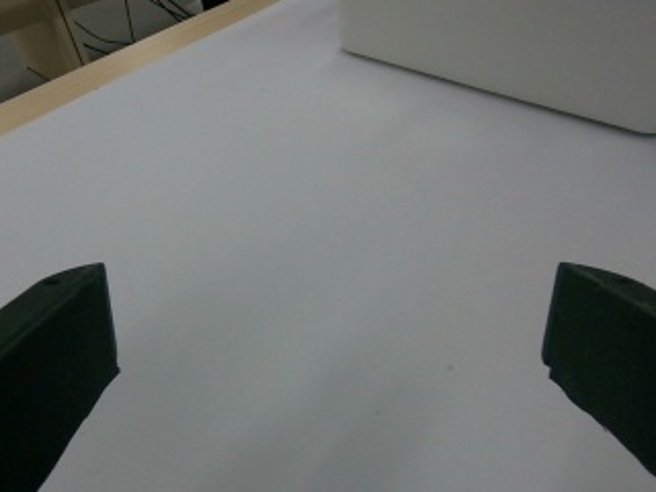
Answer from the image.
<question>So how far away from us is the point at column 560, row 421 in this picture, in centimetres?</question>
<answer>Somewhere near 19.0 centimetres.</answer>
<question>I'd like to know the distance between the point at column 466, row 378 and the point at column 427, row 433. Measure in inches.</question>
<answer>About 1.3 inches.</answer>
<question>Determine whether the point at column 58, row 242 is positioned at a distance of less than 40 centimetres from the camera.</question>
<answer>yes</answer>
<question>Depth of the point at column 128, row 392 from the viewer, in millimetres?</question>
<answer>The depth is 191 millimetres.</answer>
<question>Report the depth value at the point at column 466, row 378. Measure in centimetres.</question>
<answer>Around 20.1 centimetres.</answer>
